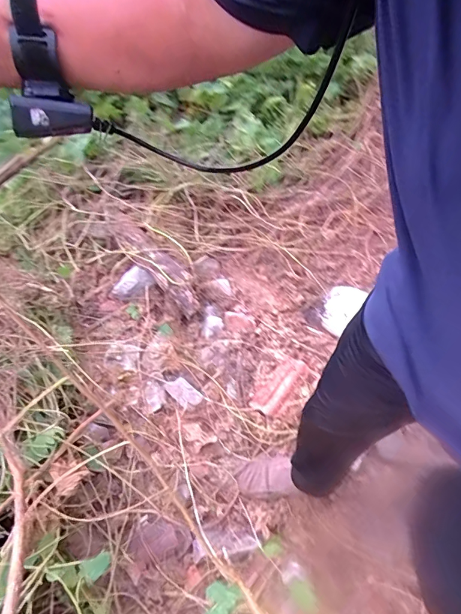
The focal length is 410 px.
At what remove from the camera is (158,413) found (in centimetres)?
112.6

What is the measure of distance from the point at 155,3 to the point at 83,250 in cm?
119.1

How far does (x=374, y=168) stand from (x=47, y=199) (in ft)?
4.11

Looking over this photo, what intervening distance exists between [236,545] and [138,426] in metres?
0.39

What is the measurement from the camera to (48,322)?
1224 millimetres

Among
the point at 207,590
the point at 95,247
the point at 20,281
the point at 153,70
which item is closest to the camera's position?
the point at 153,70

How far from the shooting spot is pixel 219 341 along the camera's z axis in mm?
1244

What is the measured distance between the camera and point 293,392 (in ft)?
3.75

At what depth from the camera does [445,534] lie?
790mm

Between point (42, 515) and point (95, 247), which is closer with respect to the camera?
point (42, 515)

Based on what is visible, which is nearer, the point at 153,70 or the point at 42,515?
the point at 153,70

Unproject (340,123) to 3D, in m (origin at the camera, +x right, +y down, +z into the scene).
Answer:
(0.463, -0.777, 1.721)

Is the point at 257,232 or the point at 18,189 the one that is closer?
the point at 18,189

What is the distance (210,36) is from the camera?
34.4 cm

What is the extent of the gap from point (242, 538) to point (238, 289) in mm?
760

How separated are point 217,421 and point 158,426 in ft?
0.53

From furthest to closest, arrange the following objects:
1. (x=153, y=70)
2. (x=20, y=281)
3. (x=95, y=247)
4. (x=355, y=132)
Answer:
(x=355, y=132), (x=95, y=247), (x=20, y=281), (x=153, y=70)

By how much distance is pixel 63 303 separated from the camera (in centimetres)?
126.2

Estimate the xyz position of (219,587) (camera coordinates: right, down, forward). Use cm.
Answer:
(-2.6, 67.0, 96.5)

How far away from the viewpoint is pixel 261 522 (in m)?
1.04

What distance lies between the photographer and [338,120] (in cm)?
171.0

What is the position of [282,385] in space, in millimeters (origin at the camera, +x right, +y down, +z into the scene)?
(148, 225, 1157)

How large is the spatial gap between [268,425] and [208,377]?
22.6cm
